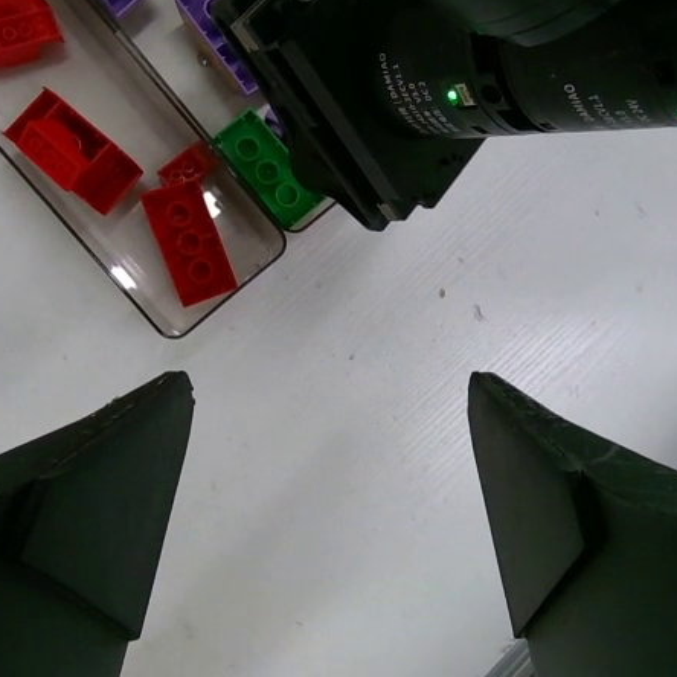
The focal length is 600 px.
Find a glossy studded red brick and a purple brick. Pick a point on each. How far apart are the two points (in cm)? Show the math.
Glossy studded red brick: pixel (189, 243), depth: about 32.0 cm
Purple brick: pixel (194, 5), depth: about 32.2 cm
Gap across the image: about 13.0 cm
Depth gap = 32.2 - 32.0 = 0.2 cm
Distance = sqrt(gap across the image^2 + depth gap^2) = sqrt(13.0^2 + 0.2^2) = 13.0 cm
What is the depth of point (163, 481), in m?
0.13
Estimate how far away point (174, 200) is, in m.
0.32
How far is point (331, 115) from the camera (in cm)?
19.2
